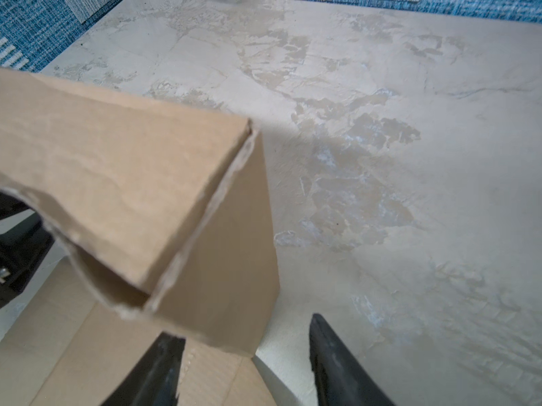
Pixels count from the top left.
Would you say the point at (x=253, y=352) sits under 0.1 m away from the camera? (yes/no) no
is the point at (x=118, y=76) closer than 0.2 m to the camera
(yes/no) no
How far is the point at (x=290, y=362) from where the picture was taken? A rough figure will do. approx. 0.17 m
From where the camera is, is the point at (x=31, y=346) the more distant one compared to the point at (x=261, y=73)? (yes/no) no
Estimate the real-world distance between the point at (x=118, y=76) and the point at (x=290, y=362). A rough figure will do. approx. 0.44 m
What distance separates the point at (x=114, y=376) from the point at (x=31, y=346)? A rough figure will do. approx. 0.09 m
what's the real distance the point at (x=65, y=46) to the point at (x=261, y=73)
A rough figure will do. approx. 0.53 m
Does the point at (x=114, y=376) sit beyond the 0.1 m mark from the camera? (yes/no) yes
